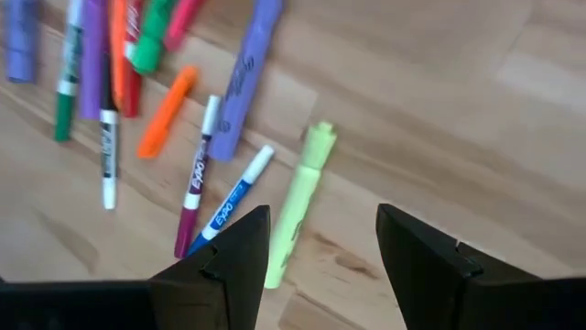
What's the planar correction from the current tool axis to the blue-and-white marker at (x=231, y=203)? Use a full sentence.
The alignment correction needed for the blue-and-white marker at (x=231, y=203) in the gripper frame is 60 mm left and 49 mm down.
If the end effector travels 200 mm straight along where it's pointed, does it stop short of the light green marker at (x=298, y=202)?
No.
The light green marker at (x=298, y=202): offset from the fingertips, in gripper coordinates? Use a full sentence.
The fingertips will meet the light green marker at (x=298, y=202) after a gripper-frame move of 10 mm left, 36 mm down and 80 mm forward.
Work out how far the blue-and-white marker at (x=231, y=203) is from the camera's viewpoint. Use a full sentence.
Seen from the camera, the blue-and-white marker at (x=231, y=203) lies at a depth of 222 mm.
